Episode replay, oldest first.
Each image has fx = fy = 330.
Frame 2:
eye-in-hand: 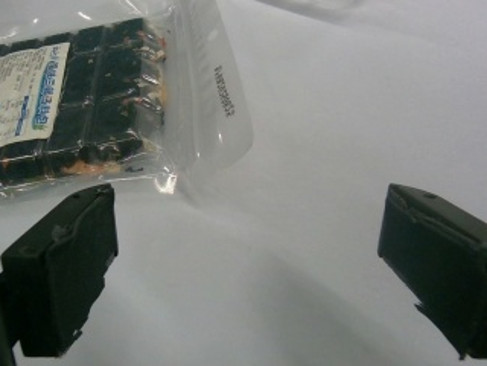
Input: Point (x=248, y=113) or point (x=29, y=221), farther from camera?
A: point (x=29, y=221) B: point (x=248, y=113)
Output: B
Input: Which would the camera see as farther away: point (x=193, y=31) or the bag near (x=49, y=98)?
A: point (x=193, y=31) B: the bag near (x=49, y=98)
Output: A
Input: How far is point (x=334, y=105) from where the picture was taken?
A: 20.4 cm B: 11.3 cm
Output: A
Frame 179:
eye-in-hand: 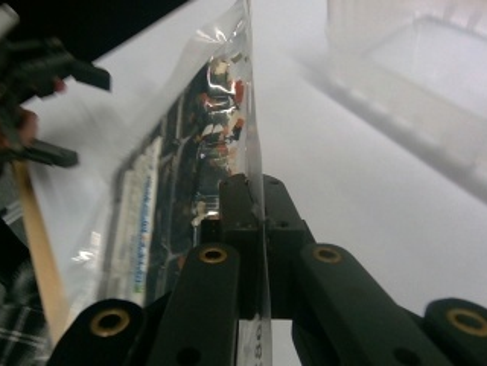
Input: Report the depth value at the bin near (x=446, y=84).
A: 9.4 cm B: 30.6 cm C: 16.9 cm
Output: B
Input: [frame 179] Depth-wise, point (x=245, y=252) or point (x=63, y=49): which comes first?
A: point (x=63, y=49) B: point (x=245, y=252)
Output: B
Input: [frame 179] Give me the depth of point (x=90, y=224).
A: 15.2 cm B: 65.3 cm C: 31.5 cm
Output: C
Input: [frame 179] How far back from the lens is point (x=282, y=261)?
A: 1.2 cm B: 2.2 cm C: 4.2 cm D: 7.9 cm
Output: D
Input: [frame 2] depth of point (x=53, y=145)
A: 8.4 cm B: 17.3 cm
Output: B
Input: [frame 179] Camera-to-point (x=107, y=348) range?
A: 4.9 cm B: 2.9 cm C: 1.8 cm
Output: A
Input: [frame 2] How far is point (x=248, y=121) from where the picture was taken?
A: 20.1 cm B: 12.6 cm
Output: A
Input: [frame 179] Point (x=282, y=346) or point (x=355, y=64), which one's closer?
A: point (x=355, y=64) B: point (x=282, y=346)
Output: B
